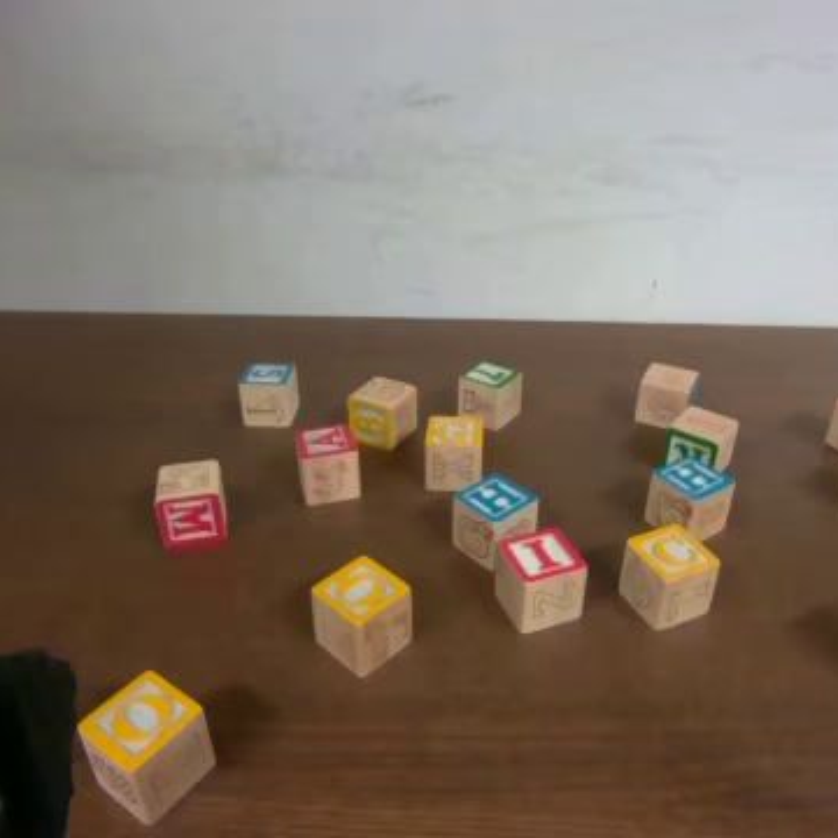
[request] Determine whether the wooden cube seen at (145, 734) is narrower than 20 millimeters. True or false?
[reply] False
